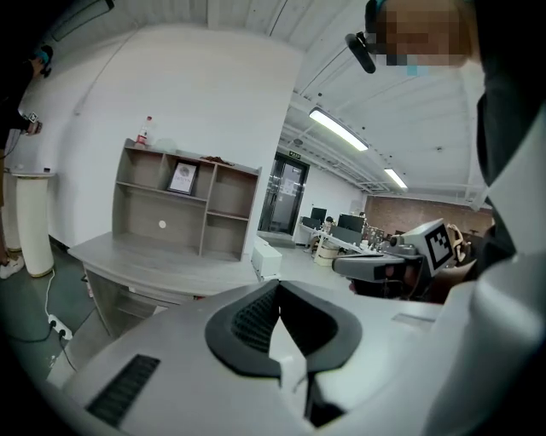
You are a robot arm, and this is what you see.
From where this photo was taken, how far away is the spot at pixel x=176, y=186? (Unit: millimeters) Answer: 685
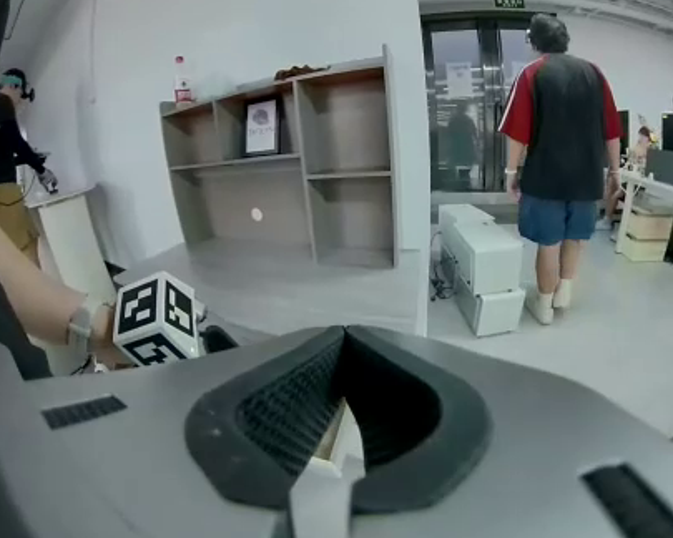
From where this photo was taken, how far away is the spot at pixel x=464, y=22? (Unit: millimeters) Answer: 2113
